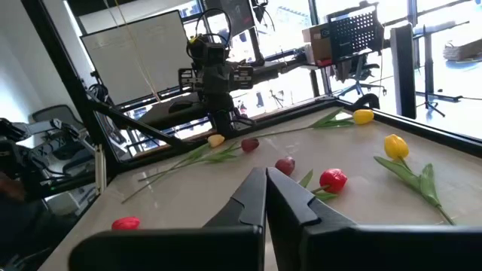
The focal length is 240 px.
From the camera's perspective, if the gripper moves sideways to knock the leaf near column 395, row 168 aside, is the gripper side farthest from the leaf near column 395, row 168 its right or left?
left
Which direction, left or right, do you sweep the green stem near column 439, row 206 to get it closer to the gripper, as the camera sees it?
left
